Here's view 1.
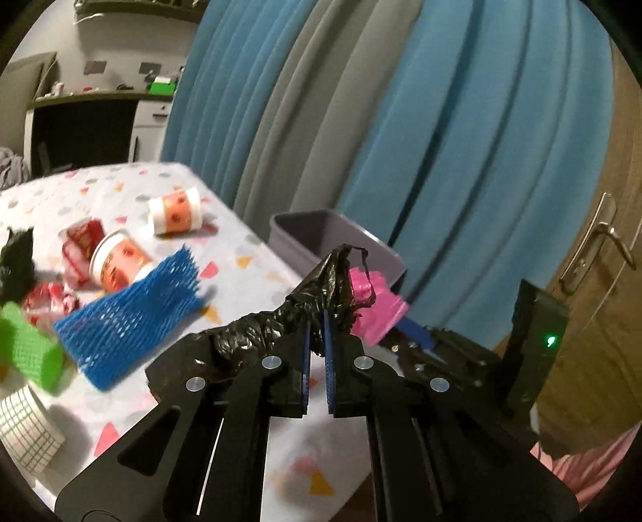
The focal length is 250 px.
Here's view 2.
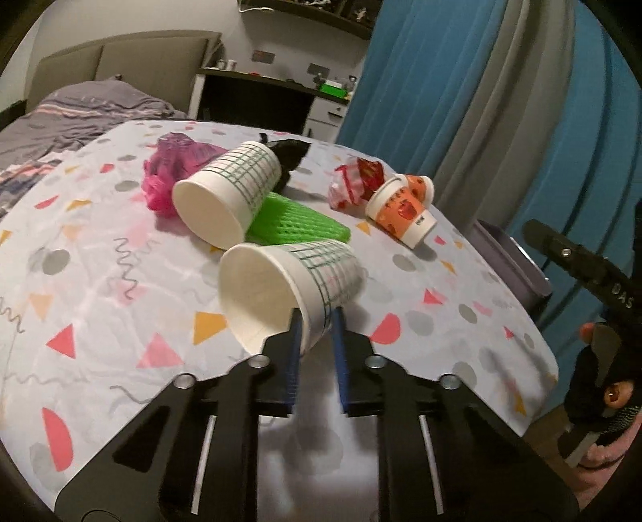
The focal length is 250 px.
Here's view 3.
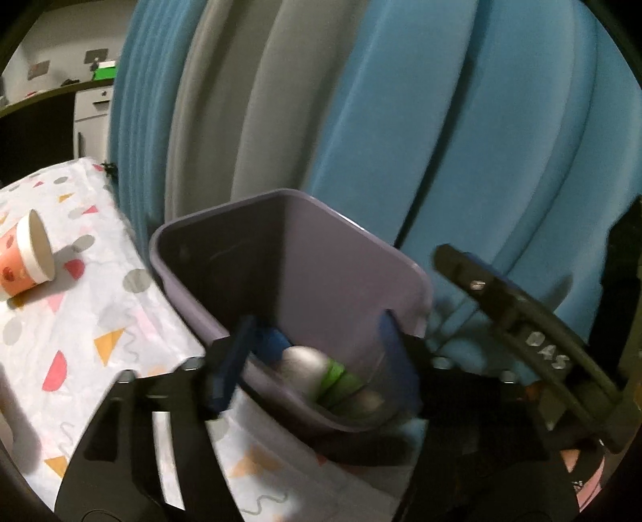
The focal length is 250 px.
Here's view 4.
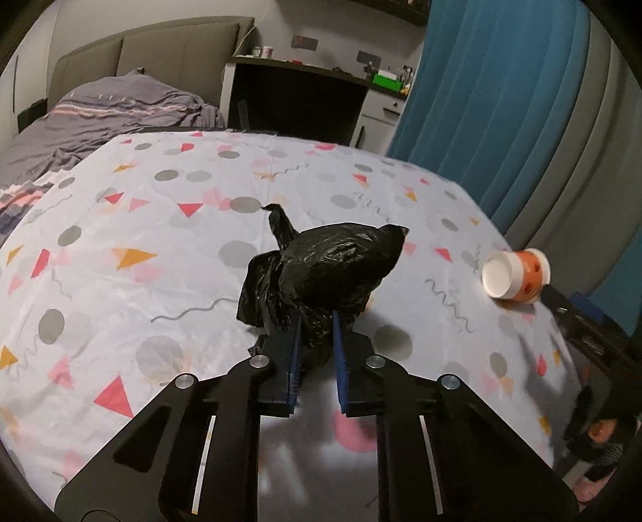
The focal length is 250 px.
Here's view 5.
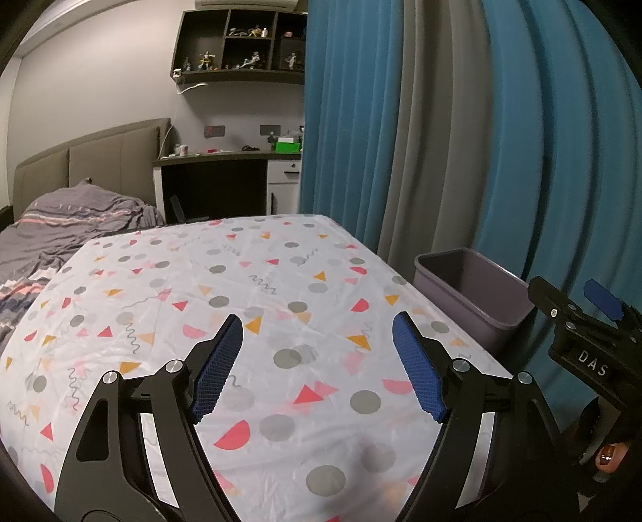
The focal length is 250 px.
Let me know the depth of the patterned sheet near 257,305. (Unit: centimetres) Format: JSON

{"result_cm": 35.5}

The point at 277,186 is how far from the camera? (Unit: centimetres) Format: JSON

{"result_cm": 149.3}

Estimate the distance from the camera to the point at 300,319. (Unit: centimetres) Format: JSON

{"result_cm": 33.7}

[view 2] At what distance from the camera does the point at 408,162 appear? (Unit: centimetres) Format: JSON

{"result_cm": 82.8}

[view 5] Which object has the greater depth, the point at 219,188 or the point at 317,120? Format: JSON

{"result": "point at 219,188"}

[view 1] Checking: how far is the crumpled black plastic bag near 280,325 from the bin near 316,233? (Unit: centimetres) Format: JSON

{"result_cm": 46.7}

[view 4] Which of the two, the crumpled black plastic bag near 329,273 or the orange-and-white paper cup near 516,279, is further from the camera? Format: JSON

{"result": "orange-and-white paper cup"}

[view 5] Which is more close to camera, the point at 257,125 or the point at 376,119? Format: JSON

{"result": "point at 376,119"}

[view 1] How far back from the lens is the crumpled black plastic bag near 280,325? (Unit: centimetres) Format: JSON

{"result_cm": 12.8}

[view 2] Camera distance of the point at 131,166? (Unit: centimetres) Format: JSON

{"result_cm": 25.1}

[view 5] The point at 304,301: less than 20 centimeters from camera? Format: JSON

{"result": false}

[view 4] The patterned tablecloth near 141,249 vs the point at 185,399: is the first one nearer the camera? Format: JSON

{"result": false}

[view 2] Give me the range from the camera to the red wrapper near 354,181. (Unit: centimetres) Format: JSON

{"result_cm": 30.5}

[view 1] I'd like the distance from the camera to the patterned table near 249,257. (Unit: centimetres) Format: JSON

{"result_cm": 37.6}

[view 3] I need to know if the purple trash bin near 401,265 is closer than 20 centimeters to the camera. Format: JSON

{"result": false}

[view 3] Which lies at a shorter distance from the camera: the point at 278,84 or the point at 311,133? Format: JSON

{"result": "point at 278,84"}

